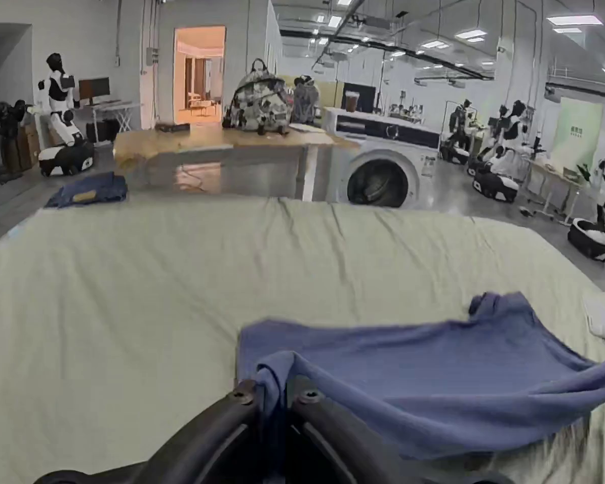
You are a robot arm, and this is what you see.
- Less than 3.8 m between the lens and the point at (482, 121)? (Y/N)
= N.
- Seen from the camera, which is farther off, the point at (328, 183) or the point at (29, 135)?
= point at (29, 135)
- By what amount is the point at (182, 69) deeper than the point at (89, 76) (m)? A rough figure will do. Leave out the unit.
= 1.7
- So how far away from us is the point at (91, 83) in this picture (m)? A rough figure will do. Leave out the unit.
= 3.6
- need distance the point at (182, 69) to the point at (482, 121)
I need it in m. A rough figure will do. Leave out the unit.
= 7.1
- Along the viewing direction, how far away is the point at (338, 372) (m)? A rough figure will do. Leave out the unit.
= 0.4
- What's the straight distance from the point at (91, 83) over to the point at (328, 183) (m)? A rough figure will do. Leave out the unit.
= 5.0
